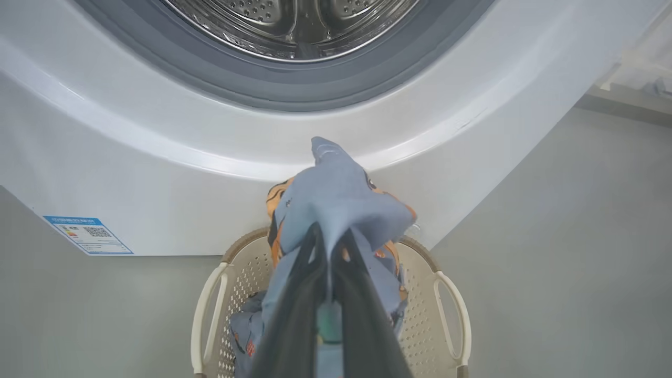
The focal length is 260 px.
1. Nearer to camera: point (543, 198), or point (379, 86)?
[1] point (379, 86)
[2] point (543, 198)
1
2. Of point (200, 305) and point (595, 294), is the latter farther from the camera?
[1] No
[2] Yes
2
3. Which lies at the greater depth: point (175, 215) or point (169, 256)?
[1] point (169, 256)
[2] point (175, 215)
1
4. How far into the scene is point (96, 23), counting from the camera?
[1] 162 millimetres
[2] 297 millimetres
1
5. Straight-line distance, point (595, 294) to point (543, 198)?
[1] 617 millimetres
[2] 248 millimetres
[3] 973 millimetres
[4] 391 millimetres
2
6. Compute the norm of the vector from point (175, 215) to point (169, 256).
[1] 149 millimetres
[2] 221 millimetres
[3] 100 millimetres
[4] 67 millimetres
1
